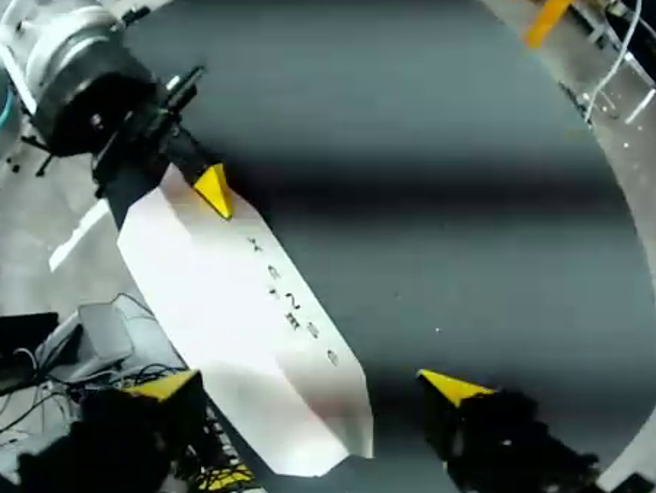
Question: Of the point at x=193, y=258 and the point at x=337, y=479, is the latter farther from the camera? Return JSON.
Answer: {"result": true}

Question: Of the point at x=392, y=206 and the point at x=295, y=377, is the latter farther from the camera? Return JSON.
Answer: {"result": false}

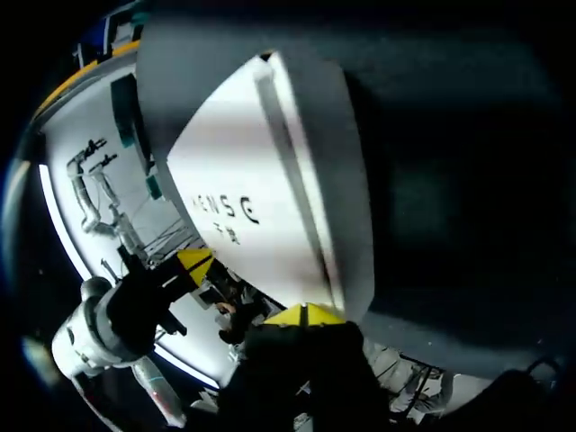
Question: Of the point at x=161, y=120 and the point at x=416, y=294, is the latter farther from the camera? Return JSON.
Answer: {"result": false}

Question: Of the point at x=432, y=356 and the point at x=347, y=107, is the latter farther from the camera? Return JSON.
Answer: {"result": false}

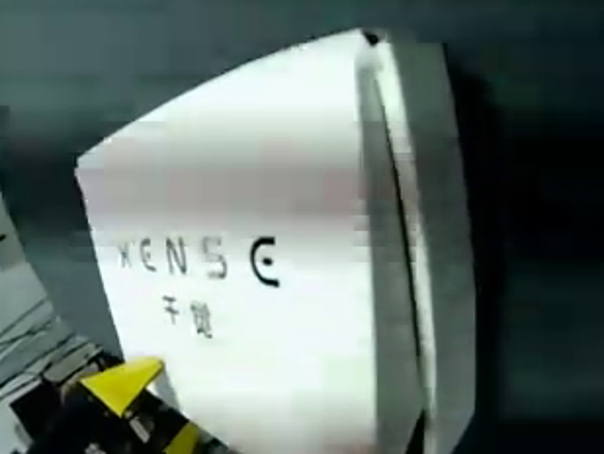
Question: Of the point at x=296, y=239 and the point at x=141, y=186, is the latter farther from the camera? Return JSON.
Answer: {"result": true}

Question: Of the point at x=294, y=349 and the point at x=339, y=161, is the latter farther from the camera? Return JSON.
Answer: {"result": false}

